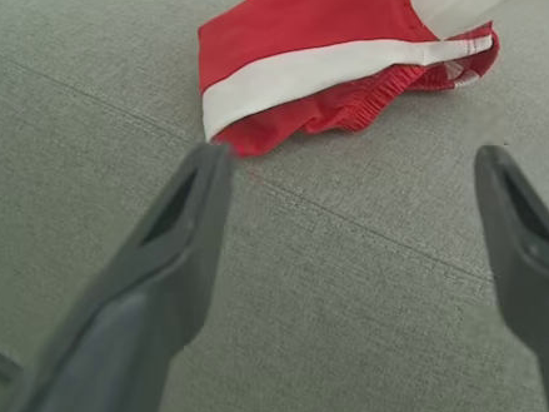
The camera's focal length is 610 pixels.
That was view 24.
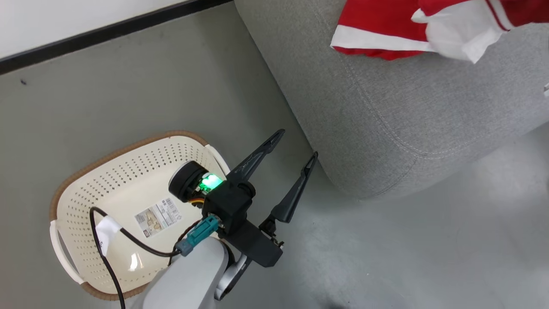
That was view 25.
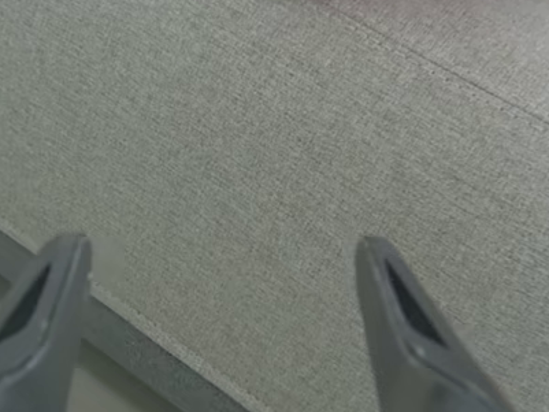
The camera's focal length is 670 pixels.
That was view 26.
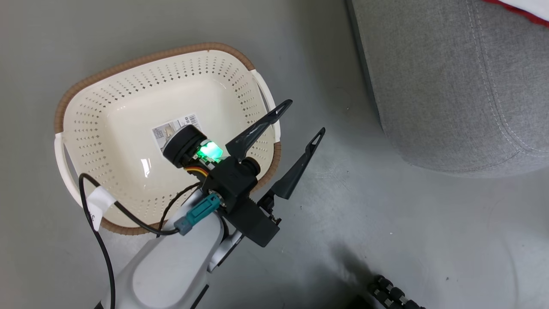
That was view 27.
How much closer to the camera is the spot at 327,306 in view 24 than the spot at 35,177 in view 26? 2.2 inches
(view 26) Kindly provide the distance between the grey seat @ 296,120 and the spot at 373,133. 1.4 inches
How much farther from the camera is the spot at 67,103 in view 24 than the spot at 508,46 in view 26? 2.6 inches
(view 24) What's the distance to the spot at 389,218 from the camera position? 12.9 inches
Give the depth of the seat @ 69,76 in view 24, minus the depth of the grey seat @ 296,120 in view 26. 3.1 inches
